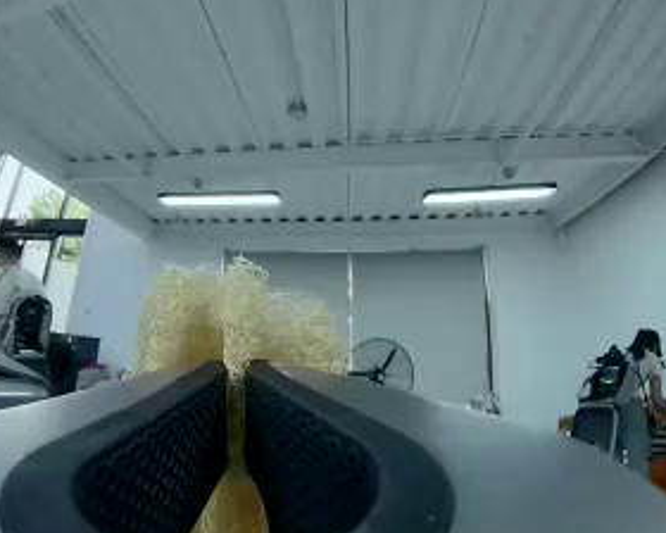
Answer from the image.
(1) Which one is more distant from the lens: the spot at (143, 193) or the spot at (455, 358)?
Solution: The spot at (455, 358), I'd say.
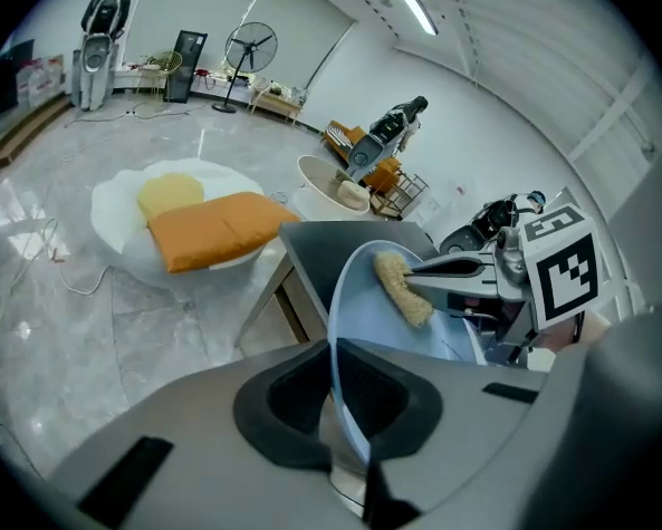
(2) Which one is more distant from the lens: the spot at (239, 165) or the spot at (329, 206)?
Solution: The spot at (239, 165), I'd say.
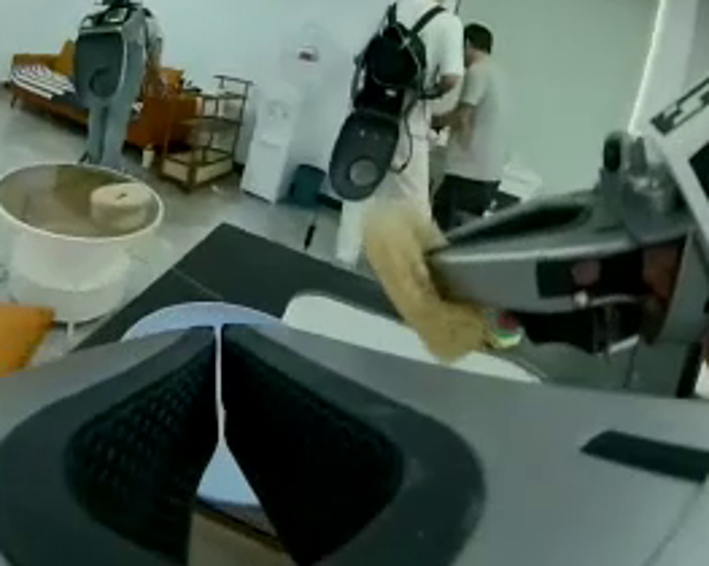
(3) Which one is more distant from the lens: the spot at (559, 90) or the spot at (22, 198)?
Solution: The spot at (559, 90), I'd say.
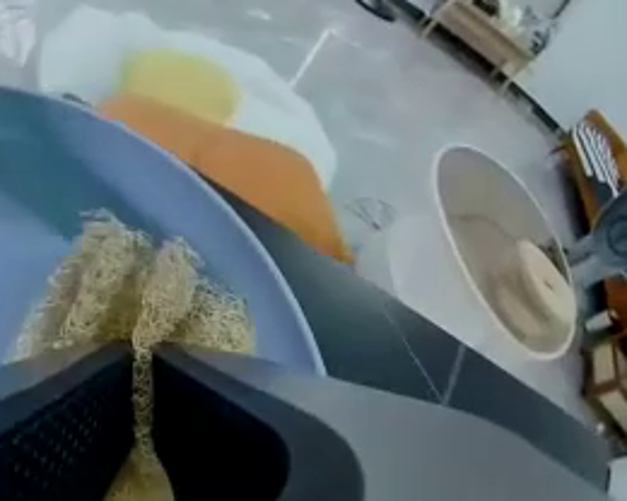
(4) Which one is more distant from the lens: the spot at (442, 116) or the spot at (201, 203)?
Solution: The spot at (442, 116), I'd say.
